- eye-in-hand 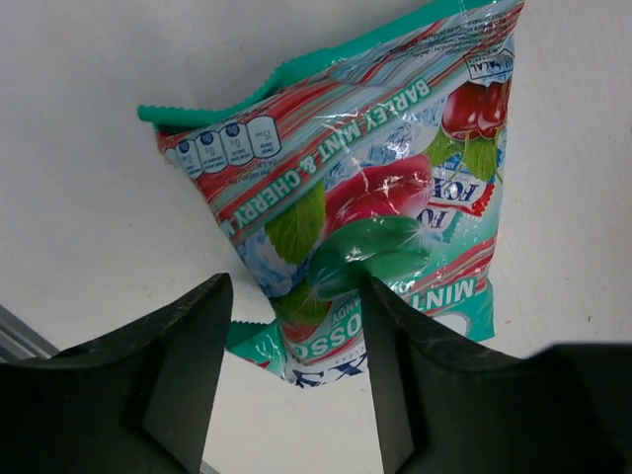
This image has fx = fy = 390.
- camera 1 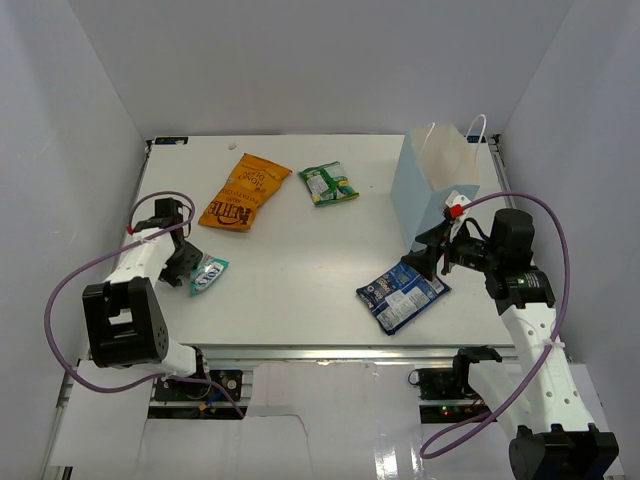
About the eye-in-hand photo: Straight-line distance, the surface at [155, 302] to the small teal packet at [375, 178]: six inches.
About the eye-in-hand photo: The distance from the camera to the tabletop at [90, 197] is seven inches.
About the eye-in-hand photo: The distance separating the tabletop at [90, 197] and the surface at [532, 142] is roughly eight inches.
